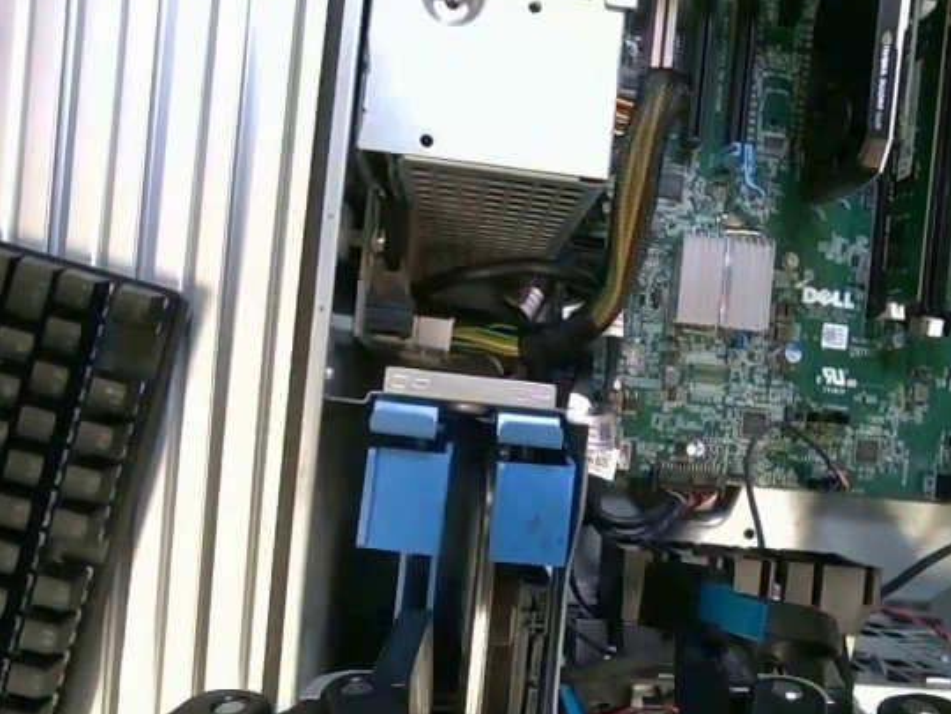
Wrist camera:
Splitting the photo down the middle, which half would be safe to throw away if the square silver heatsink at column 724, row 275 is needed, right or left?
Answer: Left.
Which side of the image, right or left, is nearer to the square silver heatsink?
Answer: Right.
